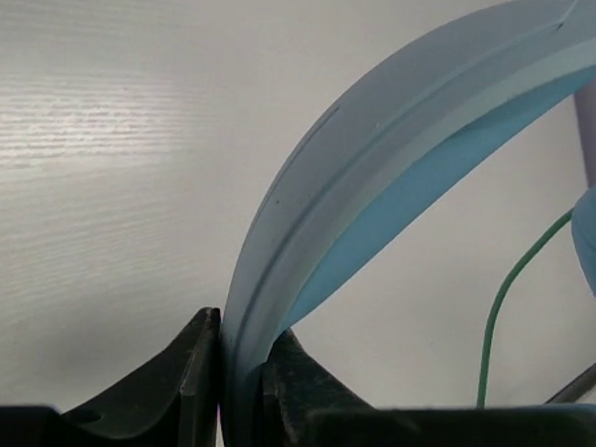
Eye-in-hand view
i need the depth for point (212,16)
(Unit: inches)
Somewhere near 12.6 in.
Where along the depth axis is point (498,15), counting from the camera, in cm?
Point (498,15) sits about 10.7 cm away.
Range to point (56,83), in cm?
25.2 cm.
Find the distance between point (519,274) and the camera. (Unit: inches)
20.7 in or so.
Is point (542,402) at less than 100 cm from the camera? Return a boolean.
true
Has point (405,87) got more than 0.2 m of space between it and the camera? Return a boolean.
false
